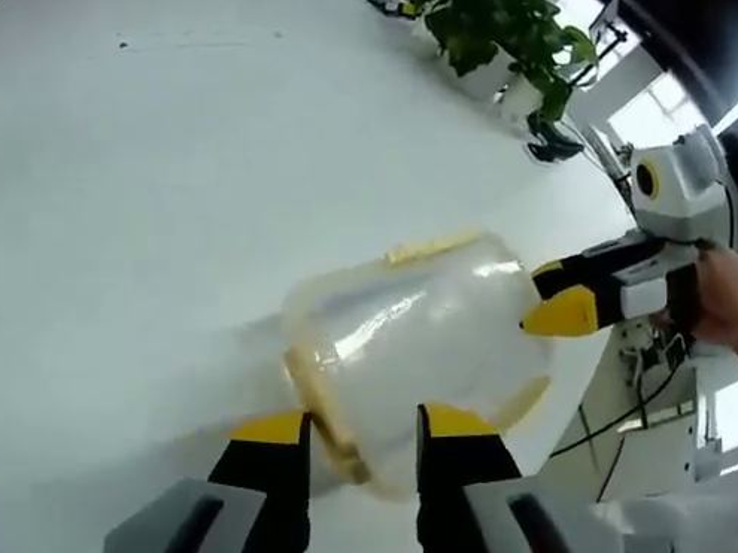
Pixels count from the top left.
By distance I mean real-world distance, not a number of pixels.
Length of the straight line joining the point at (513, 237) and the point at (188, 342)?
35.9 cm
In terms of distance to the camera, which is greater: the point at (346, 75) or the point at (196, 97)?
The point at (346, 75)
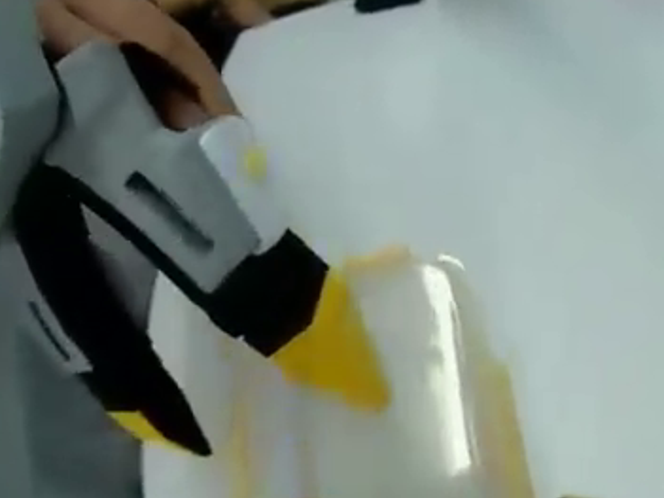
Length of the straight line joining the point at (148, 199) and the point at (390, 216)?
21.4 cm
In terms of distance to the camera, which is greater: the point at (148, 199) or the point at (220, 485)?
The point at (220, 485)
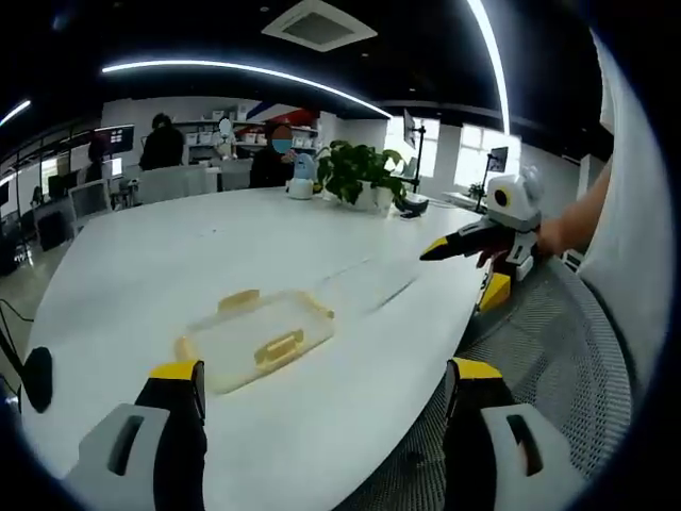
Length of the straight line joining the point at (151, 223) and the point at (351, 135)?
676.6 cm
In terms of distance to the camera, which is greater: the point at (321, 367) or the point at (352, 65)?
The point at (352, 65)
